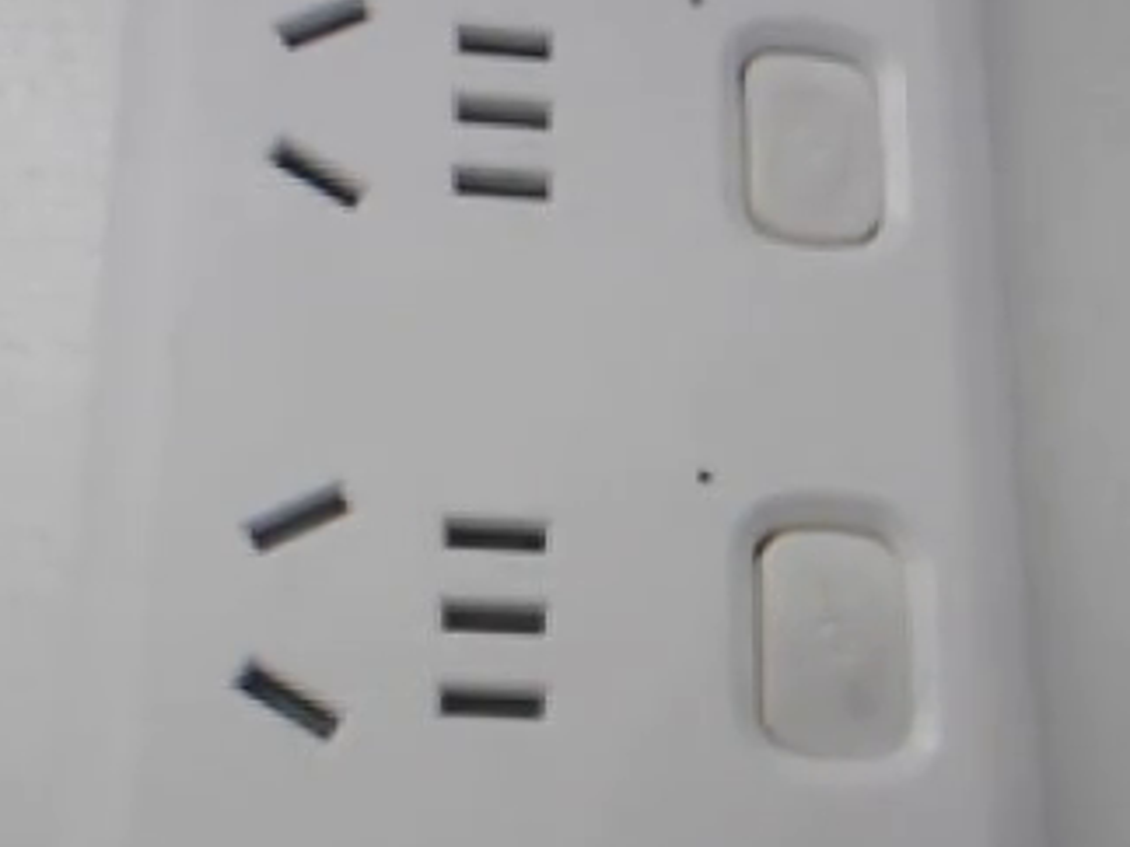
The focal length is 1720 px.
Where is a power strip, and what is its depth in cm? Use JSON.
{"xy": [558, 834], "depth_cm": 11.3}
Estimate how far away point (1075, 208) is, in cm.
17.2
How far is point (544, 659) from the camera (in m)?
0.118
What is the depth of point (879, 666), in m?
0.124
